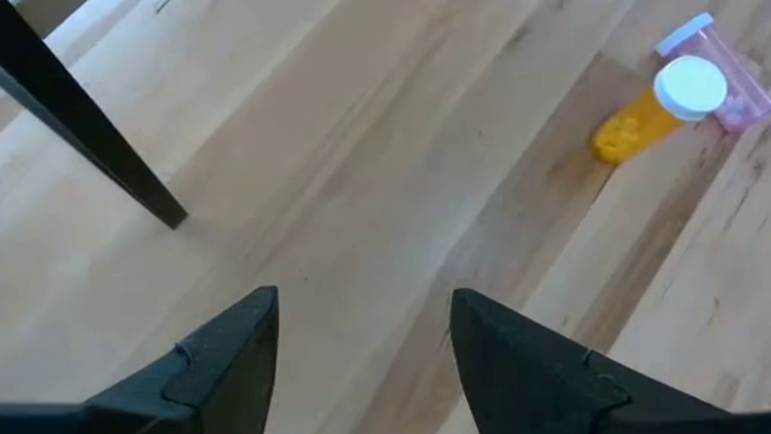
- Because of the orange-yellow bottle at pixel (x=686, y=94), which side of the frame is the risky lane, right or left?
- Right.
- What sign is the pink bottle at pixel (x=695, y=39)'s horizontal offset from centre if leftward counts as positive, negative or positive?
- Negative.
- Which side of the image, right or left, is farther from the orange-yellow bottle at pixel (x=686, y=94)?
- Left.
- Nudging the pink bottle at pixel (x=695, y=39) so it sits further from the image's vertical centre line means moving it which way, left or right?
- Right.
